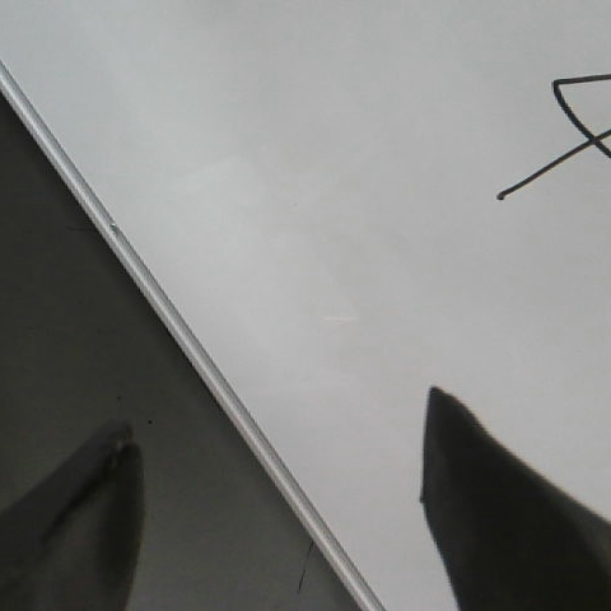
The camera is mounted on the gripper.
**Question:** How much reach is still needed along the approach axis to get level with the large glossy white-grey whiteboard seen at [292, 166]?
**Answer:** 29.9 centimetres.

